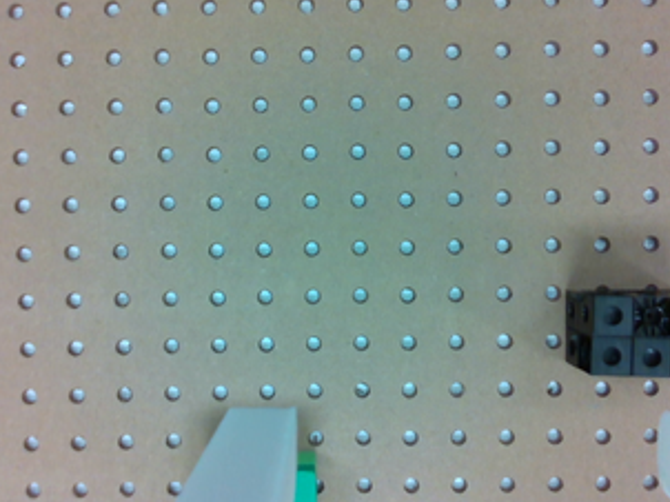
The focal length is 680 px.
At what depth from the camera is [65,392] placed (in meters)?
0.364

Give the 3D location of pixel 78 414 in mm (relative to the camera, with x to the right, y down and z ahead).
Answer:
(-136, 87, 364)

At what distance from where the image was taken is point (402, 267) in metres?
0.361

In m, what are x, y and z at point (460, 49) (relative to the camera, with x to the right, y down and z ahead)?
(0.065, -0.105, 0.356)

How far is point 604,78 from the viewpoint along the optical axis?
35.7cm

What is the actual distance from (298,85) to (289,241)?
0.082m

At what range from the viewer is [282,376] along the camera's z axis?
36.3 cm

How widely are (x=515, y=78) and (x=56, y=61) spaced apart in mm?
240

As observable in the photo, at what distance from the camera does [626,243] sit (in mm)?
360

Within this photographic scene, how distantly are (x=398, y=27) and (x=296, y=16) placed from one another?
54 mm

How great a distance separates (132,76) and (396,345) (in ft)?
0.651

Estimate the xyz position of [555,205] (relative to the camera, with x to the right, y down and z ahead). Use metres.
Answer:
(0.116, -0.024, 0.360)

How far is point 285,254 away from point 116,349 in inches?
4.06

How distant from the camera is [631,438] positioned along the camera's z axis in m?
0.365

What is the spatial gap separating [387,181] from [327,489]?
168 millimetres

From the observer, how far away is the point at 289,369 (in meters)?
0.363

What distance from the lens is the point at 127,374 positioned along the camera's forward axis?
363 mm

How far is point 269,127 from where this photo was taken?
0.359 m
